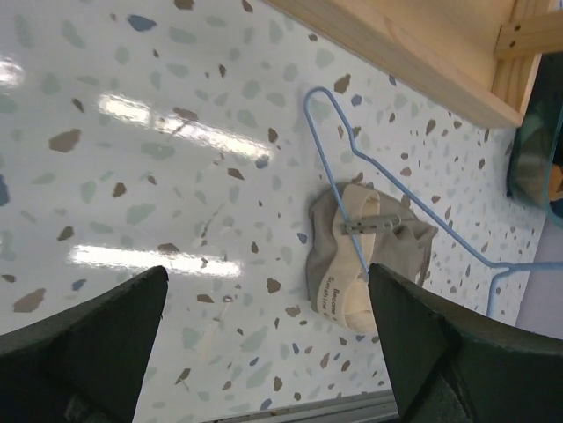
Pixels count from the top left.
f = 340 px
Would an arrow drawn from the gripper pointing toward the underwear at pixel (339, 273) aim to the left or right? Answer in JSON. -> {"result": "right"}
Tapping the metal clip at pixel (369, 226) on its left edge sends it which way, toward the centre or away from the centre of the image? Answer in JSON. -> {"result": "away from the centre"}
